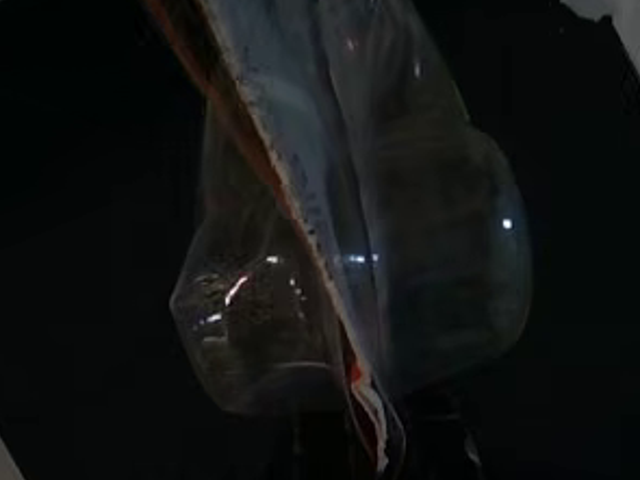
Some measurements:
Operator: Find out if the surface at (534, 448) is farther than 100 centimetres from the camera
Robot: nope
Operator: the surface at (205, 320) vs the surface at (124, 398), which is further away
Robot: the surface at (124, 398)
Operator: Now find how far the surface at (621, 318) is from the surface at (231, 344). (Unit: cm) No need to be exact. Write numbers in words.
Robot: sixty-four centimetres
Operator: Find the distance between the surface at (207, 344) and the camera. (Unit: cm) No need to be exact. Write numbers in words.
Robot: eleven centimetres
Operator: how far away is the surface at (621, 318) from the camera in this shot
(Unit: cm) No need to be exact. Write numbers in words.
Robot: seventy centimetres
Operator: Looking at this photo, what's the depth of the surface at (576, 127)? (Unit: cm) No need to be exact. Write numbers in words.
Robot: seventy-three centimetres
